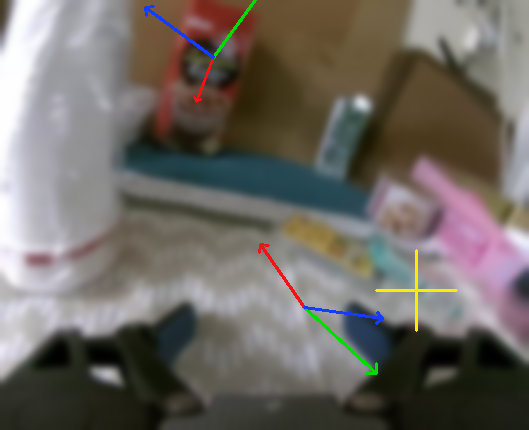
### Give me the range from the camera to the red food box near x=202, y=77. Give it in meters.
approx. 0.327 metres

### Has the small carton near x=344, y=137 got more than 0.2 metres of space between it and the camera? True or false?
true

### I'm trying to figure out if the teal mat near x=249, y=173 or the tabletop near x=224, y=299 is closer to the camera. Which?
the tabletop

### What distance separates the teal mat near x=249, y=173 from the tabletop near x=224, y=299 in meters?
approx. 0.206 metres

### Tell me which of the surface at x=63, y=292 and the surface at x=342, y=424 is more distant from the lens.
the surface at x=63, y=292

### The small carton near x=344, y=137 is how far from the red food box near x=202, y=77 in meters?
approx. 0.221 metres

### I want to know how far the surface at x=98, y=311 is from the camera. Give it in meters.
approx. 0.139 metres

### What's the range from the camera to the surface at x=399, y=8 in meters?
approx. 0.396 metres

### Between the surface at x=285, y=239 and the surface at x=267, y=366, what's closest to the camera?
the surface at x=267, y=366

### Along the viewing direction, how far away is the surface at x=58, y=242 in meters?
approx. 0.125 metres

